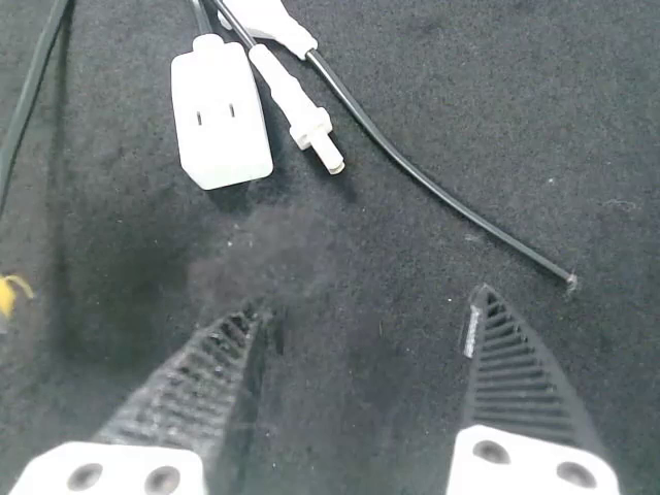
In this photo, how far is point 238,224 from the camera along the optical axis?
0.179 meters

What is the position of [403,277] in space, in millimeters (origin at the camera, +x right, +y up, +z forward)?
(29, -14, 169)

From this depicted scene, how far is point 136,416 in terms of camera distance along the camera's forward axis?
88 mm

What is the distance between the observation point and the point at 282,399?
166 mm

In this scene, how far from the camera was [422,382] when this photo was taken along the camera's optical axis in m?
0.162

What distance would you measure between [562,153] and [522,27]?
53 mm

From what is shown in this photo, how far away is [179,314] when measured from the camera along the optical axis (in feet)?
0.573

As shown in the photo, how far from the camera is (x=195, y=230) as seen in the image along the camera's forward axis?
18.0 cm

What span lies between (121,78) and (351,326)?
138mm

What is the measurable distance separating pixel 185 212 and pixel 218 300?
1.45 inches

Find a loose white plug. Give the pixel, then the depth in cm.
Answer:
(300, 118), 16.2 cm

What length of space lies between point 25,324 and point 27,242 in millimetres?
32

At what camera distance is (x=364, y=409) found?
16.3 centimetres

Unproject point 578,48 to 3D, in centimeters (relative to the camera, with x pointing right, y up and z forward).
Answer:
(9.7, 7.3, 17.9)

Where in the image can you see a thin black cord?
(447, 199)

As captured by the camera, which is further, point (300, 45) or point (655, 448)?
point (300, 45)

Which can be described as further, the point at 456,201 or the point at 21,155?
the point at 21,155

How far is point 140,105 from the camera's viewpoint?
19.1cm
